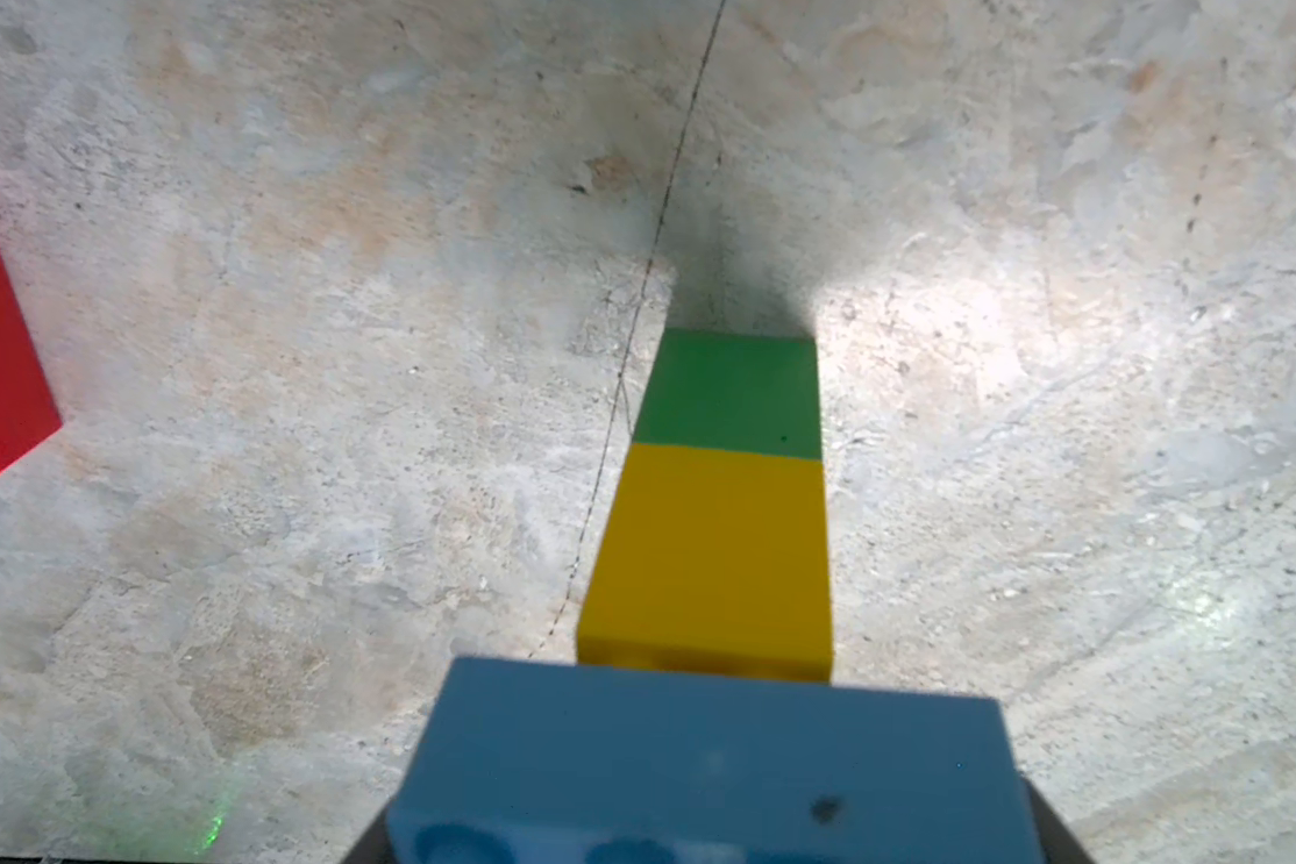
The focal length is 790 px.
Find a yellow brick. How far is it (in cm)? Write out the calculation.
Position in the image: (705, 597)
Opposite edges: (599, 552), (826, 570)
Span in pixels = √((826 - 599)² + (570 - 552)²) = 228 px
True span ≈ 3.1 cm
Distance = focal length · true span / span in pixels = 790 · 3.1 / 228 = 10.7 cm
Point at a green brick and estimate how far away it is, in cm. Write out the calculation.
Position in the image: (728, 388)
Opposite edges: (648, 384), (818, 400)
Span in pixels = √((818 - 648)² + (400 - 384)²) = 171 px
True span ≈ 3.0 cm
Distance = focal length · true span / span in pixels = 790 · 3.0 / 171 = 13.9 cm
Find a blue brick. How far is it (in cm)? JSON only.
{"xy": [667, 771], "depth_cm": 7.9}
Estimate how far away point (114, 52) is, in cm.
14.4
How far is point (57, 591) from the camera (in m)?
0.213
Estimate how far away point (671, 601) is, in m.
0.100
